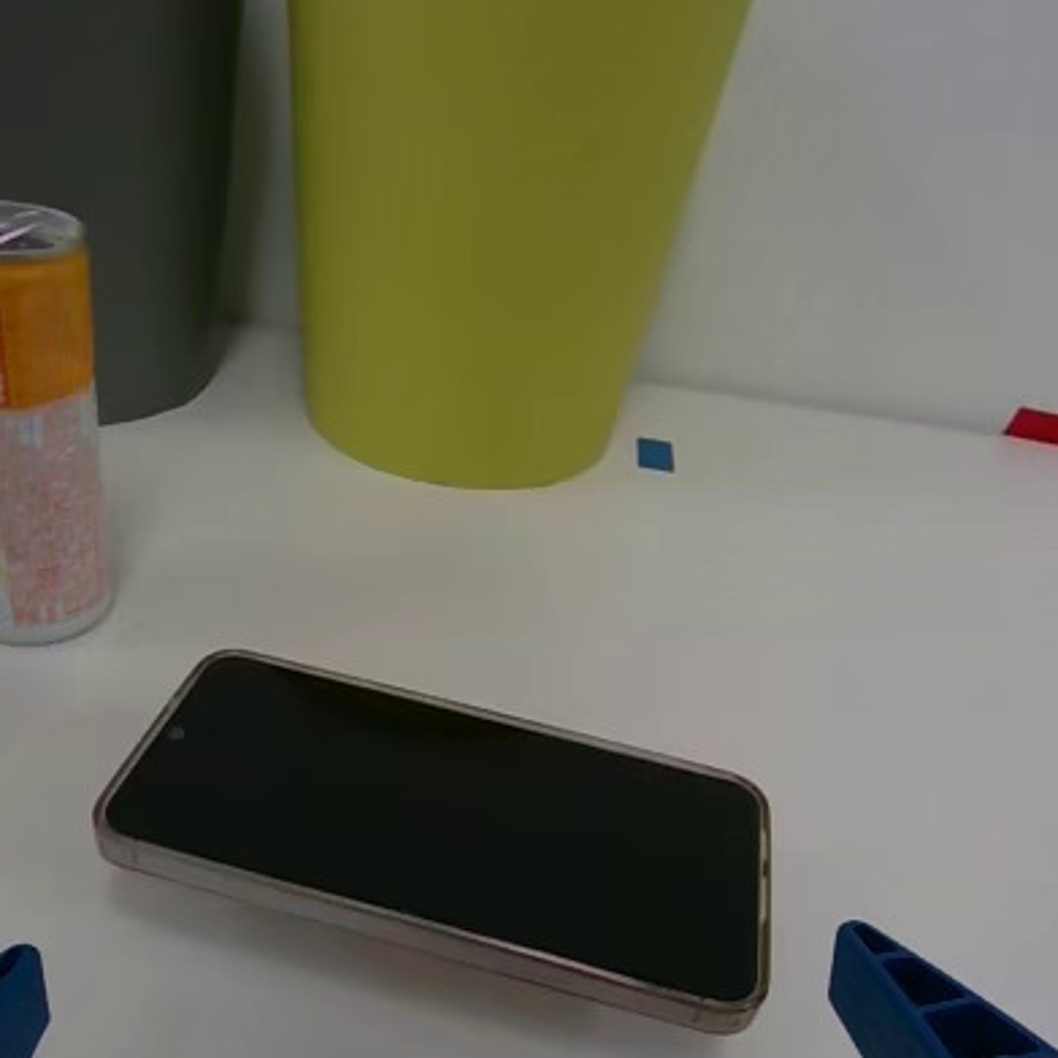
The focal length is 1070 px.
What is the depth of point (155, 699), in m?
0.349
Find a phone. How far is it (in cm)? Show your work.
Position in the image: (545, 856)
Edge pixels: (142, 742), (768, 916)
Apparent size = √((768 - 142)² + (916 - 742)²) = 650 px
True size ≈ 16.2 cm
Distance from the camera = focal length × true size / apparent size = 1070 × 16.2 / 650 = 26.7 cm
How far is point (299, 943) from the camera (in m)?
0.278
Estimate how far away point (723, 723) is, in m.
0.376
